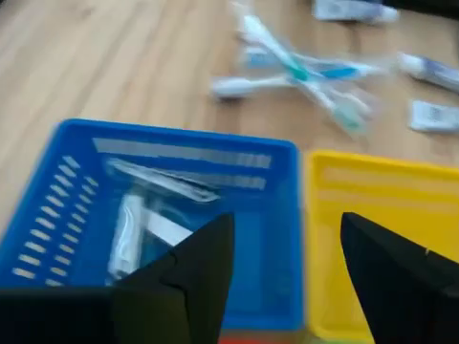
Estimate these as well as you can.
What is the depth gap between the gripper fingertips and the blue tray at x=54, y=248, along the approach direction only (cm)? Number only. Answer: 5.6
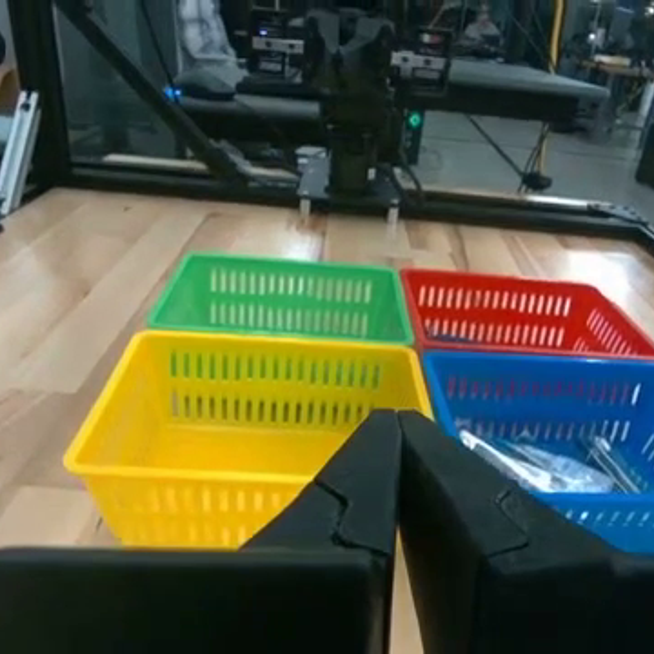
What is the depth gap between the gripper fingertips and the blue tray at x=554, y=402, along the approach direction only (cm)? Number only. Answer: 21.1
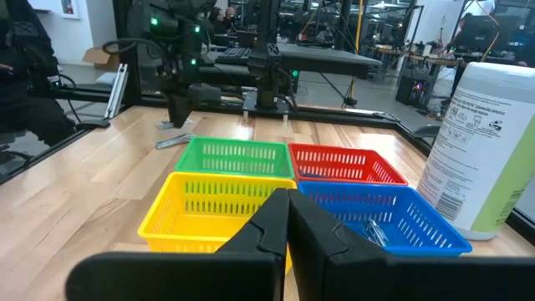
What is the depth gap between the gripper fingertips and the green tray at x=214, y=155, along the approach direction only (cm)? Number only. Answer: 31.5
